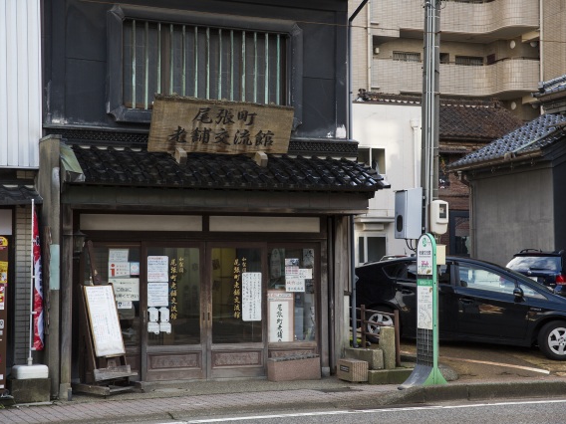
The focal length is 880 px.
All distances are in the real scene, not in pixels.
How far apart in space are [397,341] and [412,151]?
2043 cm

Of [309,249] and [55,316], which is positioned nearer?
[55,316]

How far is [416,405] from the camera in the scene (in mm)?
12682

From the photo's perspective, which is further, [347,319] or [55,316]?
[347,319]

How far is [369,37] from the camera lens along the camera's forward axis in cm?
3976

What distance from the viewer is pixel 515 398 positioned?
13.4 metres

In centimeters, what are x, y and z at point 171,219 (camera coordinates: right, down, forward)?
(-181, 12, 1434)

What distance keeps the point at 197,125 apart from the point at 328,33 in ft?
10.3

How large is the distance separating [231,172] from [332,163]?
2172mm

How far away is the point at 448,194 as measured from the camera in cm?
3650

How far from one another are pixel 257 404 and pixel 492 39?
34986 mm

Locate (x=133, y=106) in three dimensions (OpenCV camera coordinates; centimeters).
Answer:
(-247, -175, 1448)

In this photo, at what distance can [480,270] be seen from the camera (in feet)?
56.9

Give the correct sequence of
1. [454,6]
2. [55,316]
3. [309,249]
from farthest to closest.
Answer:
1. [454,6]
2. [309,249]
3. [55,316]

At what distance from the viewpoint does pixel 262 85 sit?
50.6 ft

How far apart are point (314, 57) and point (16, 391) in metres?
7.55

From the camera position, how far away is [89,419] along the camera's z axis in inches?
440

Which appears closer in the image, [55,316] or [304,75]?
[55,316]

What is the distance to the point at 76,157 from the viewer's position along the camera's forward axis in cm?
1320

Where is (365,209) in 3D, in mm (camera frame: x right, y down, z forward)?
(1372, -42, 14685)

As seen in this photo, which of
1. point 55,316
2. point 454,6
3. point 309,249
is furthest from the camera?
point 454,6

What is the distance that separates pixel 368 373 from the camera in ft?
47.1

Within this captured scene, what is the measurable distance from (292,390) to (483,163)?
15800mm
